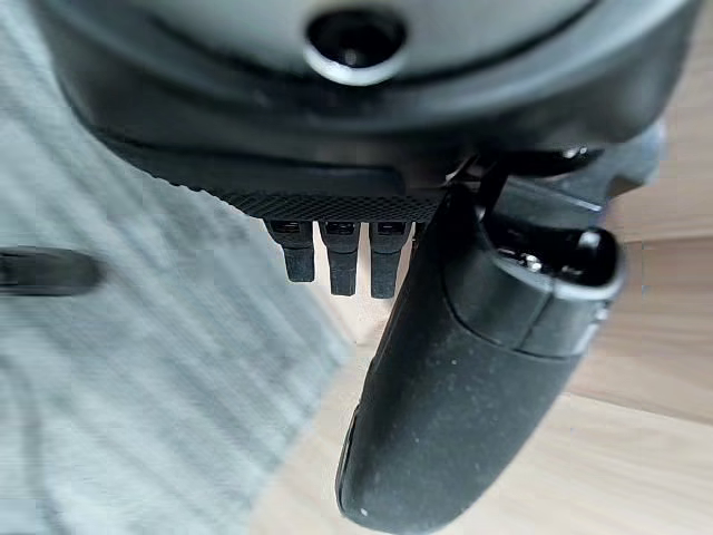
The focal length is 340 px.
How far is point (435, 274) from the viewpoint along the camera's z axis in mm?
59

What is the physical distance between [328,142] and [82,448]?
26.74 inches

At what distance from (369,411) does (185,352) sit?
614 millimetres

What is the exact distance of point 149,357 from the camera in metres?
0.556

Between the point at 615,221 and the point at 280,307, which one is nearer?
the point at 615,221

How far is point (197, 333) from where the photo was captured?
59.9 centimetres

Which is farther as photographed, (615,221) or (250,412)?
(250,412)

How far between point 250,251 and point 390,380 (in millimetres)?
627

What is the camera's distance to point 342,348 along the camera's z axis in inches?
29.33

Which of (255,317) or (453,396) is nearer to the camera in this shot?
(453,396)

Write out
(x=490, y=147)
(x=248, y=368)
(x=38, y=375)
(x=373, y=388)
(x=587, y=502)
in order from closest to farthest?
(x=490, y=147)
(x=373, y=388)
(x=587, y=502)
(x=38, y=375)
(x=248, y=368)

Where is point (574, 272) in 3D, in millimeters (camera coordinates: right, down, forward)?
(33, -1, 56)

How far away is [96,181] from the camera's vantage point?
495mm

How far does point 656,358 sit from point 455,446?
1.354 ft

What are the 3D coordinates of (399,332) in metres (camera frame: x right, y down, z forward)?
(0.005, 0.010, 0.067)

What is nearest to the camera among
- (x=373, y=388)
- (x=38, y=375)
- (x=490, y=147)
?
(x=490, y=147)

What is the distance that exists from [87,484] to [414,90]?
2.366 ft

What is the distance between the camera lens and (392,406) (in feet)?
0.224

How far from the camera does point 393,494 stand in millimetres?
76

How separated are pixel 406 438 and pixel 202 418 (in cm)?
66.6

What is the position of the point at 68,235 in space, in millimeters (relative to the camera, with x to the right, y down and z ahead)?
(-430, -63, 480)

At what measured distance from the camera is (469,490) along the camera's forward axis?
0.075 m

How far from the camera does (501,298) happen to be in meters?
0.053
